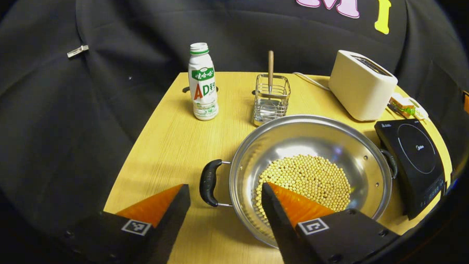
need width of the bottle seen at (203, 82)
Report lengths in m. I'd estimate 0.057m.
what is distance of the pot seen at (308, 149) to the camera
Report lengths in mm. I'd estimate 291mm.
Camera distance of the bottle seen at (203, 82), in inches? 13.2in, roughly.
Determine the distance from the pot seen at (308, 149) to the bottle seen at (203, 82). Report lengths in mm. Estimated: 262mm.
